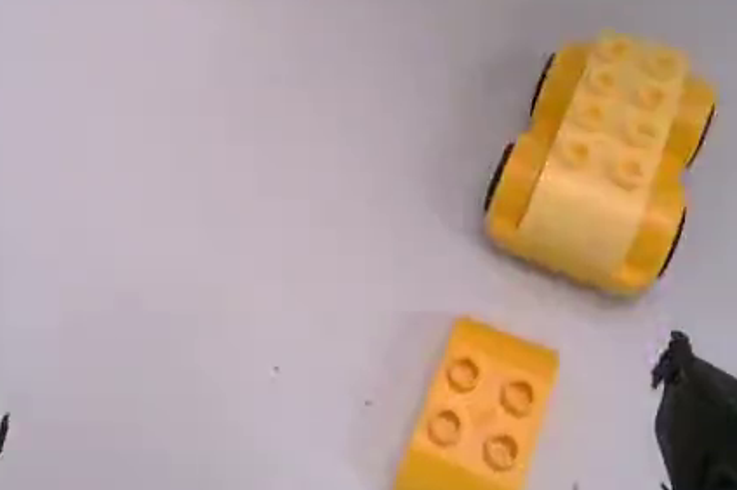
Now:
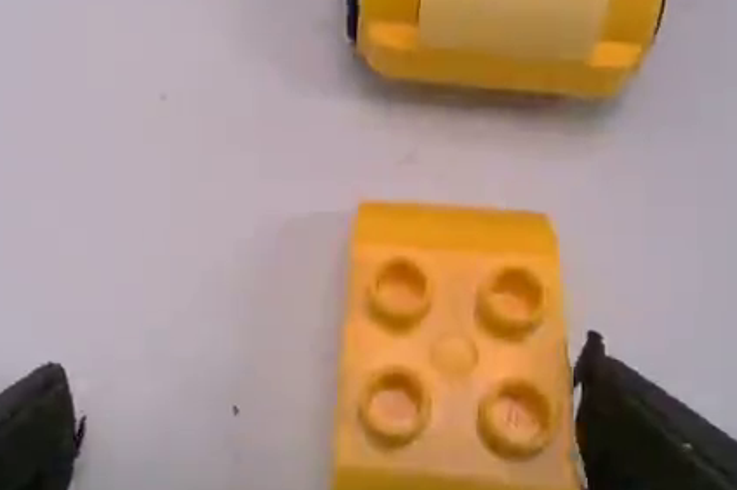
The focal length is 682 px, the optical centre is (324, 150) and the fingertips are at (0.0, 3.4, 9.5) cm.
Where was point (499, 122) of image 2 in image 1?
[559, 290]
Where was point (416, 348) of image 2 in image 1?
[464, 403]
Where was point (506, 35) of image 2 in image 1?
[569, 247]
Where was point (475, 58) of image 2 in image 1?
[548, 253]
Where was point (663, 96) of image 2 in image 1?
[672, 299]
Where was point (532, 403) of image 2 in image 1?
[511, 448]
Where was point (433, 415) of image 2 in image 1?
[462, 438]
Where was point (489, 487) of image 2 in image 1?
[480, 479]
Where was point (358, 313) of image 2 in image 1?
[441, 375]
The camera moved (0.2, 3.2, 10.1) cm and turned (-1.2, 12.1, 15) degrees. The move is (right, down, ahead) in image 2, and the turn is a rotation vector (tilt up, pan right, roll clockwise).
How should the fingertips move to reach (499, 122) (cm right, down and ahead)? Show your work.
Match in image 1: (559, 290)
Lens distortion: small
With the camera's turn undone = (559, 290) rotated by (1.2, -12.1, -15) degrees = (432, 225)
Disparity in y = 225 - 122 = 103 px
Pixels from centre = 225 - 150 = 75 px
Depth = (focal length * move down - pixels from centre * move ahead) / disparity = (682 * 3.2 - 75 * 10.1) / 103 = (2182.4 - 757.5) / 103 = 1424.9 / 103 = 13.8 cm
Right of the camera = (x - centre x) * depth / focal length = (499 - 324) * 13.8 / 682 = 3.5 cm
Down from the camera = (y - centre y) * depth / focal length = (122 - 150) * 13.8 / 682 = -0.6 cm
From the fingertips = (right, down, depth) - fingertips = (3.5, -0.6, 13.8) - (0.0, 3.4, 9.5) = (3.5, -4.0, 4.3) cm
Would the fingertips close on that exact spot? no
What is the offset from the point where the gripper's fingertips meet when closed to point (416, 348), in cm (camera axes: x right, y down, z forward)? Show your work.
Match in image 1: (464, 403)
Lens distortion: small
With the camera's turn undone = (464, 403) rotated by (1.2, -12.1, -15) degrees = (375, 355)
Disparity in x = 375 - 416 = -41 px
Pixels from centre = 375 - 324 = 51 px
Depth = (focal length * move right - pixels from centre * move ahead) / disparity = (682 * 0.2 - 51 * 10.1) / (-41) = (136.4 - 515.1) / (-41) = -378.7 / (-41) = 9.2 cm
Right of the camera = (x - centre x) * depth / focal length = (416 - 324) * 9.2 / 682 = 1.2 cm
Down from the camera = (y - centre y) * depth / focal length = (348 - 150) * 9.2 / 682 = 2.7 cm
From the fingertips = (right, down, depth) - fingertips = (1.2, 2.7, 9.2) - (0.0, 3.4, 9.5) = (1.2, -0.7, -0.3) cm
Would the fingertips close on that exact spot? yes
